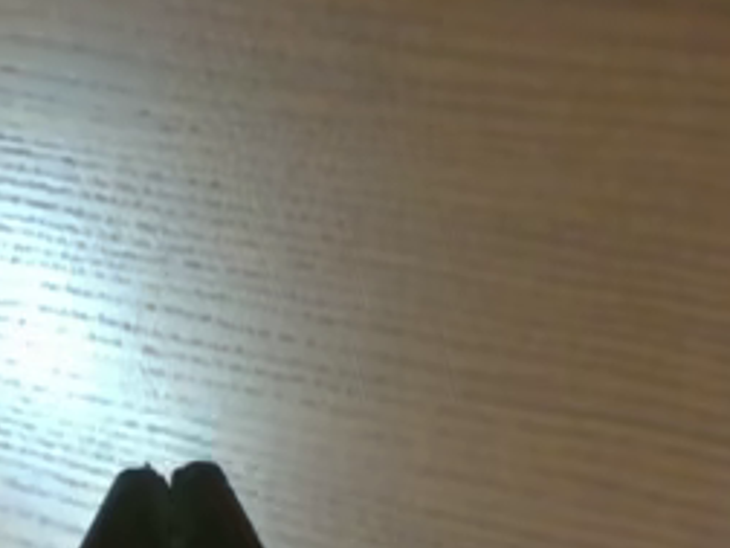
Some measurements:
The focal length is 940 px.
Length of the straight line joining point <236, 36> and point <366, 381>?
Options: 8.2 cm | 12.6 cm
8.2 cm
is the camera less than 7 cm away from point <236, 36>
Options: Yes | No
No
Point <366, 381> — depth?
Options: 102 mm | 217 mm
217 mm
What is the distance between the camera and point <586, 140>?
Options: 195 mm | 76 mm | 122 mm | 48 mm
195 mm
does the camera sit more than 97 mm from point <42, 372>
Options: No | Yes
Yes
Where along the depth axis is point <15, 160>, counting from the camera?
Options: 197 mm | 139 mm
197 mm
